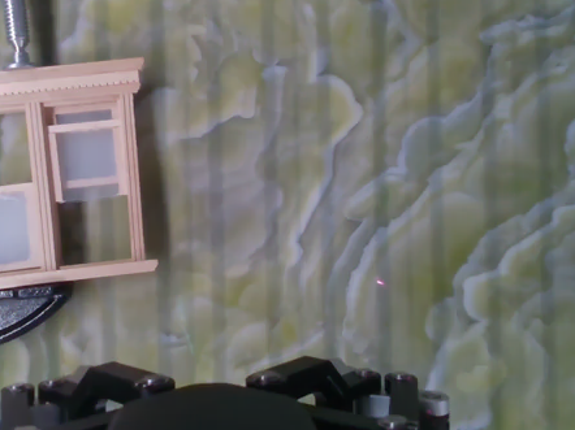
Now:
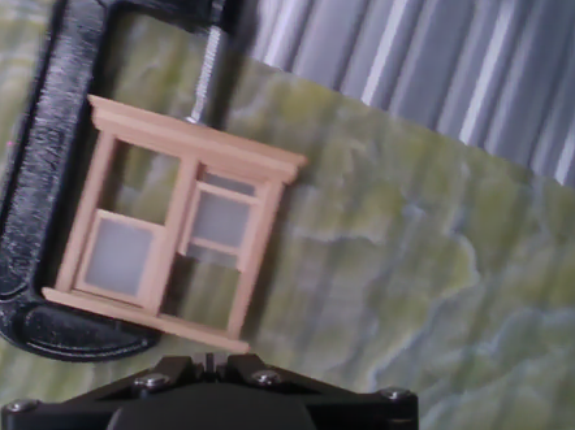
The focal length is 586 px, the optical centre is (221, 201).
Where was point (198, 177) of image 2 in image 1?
[48, 122]
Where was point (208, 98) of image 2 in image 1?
[25, 38]
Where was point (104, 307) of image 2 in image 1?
[1, 281]
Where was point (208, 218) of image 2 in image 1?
[75, 158]
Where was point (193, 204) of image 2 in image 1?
[53, 150]
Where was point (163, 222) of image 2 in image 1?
[30, 179]
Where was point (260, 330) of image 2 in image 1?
[171, 245]
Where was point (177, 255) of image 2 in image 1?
[57, 205]
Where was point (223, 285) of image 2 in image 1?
[118, 217]
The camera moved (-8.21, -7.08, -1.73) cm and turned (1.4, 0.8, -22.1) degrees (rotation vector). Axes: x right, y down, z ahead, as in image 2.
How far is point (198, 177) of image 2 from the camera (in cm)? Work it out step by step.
In image 1: (48, 122)
Lens distortion: small
Corrected for the turn = (48, 122) rotated by (-1.4, -0.8, 22.1) degrees = (80, 75)
Disparity in x = 80 - 198 = -118 px
Pixels from centre = 80 - 221 = -141 px
Depth = (focal length * move right - pixels from centre * move ahead) / disparity = (586 * (-8.21) - (-141) * (-1.73)) / (-118) = (-4811.06 - 243.93) / (-118) = -5054.99 / (-118) = 42.8 cm
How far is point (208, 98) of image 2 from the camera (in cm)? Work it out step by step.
In image 1: (25, 38)
Lens distortion: small
Corrected for the turn = (25, 38) rotated by (-1.4, -0.8, 22.1) degrees = (91, -10)
Disparity in x = 91 - 208 = -117 px
Pixels from centre = 91 - 221 = -130 px
Depth = (focal length * move right - pixels from centre * move ahead) / disparity = (586 * (-8.21) - (-130) * (-1.73)) / (-117) = (-4811.06 - 224.9) / (-117) = -5035.96 / (-117) = 43.0 cm
